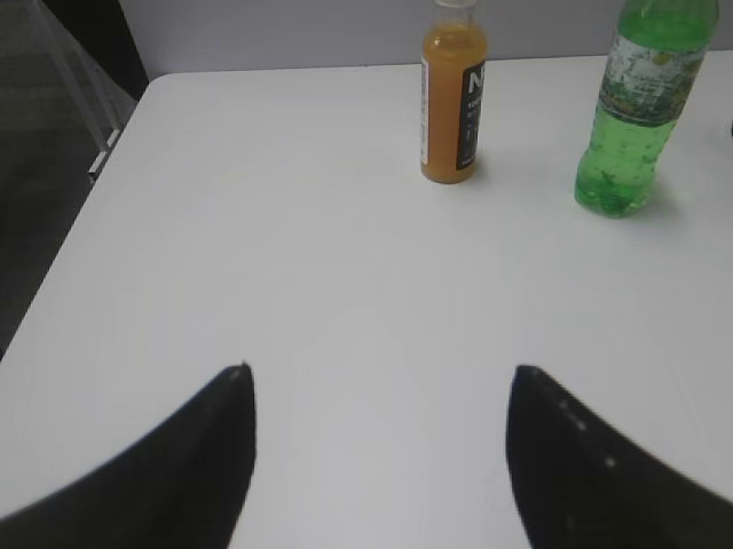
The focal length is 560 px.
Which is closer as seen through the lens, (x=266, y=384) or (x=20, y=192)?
(x=266, y=384)

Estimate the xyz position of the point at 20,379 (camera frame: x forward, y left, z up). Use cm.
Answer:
(36.7, 22.6, -7.8)

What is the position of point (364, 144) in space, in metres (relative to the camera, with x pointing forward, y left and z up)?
(0.540, 0.005, 0.110)

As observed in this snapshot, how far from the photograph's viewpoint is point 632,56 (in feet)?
1.190

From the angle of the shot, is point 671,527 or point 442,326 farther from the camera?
point 442,326

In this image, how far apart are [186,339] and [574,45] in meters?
0.514

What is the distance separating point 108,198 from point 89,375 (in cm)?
18.0

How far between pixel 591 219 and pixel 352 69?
0.320 m

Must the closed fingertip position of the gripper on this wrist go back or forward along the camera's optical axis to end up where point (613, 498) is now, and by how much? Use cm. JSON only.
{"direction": "back", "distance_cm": 4.6}

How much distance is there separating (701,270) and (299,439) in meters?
0.322

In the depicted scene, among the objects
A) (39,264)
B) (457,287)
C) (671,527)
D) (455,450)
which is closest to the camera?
(671,527)

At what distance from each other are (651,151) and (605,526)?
391 mm

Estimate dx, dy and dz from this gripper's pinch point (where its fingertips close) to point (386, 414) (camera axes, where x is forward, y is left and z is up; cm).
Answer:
(22.8, -0.8, -6.4)

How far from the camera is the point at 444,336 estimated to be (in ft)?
1.273

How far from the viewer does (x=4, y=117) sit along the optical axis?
6.187ft

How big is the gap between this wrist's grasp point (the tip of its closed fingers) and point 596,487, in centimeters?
5.0

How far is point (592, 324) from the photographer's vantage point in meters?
0.395

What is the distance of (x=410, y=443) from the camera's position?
33.6 centimetres

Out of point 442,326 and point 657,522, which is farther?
point 442,326

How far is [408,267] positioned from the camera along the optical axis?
0.432 metres

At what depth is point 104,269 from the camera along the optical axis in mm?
431

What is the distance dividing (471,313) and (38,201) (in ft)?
5.191

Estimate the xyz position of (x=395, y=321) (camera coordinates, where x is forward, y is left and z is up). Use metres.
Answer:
(0.397, -0.018, -0.045)

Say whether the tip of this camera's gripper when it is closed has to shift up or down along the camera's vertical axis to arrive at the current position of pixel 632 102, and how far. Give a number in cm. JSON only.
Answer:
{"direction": "up", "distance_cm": 13.8}

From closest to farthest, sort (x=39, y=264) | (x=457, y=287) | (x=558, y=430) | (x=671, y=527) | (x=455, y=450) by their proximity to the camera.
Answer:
(x=671, y=527)
(x=558, y=430)
(x=455, y=450)
(x=457, y=287)
(x=39, y=264)

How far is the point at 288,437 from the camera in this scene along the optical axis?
0.339 meters

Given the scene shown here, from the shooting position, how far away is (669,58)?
1.150 feet
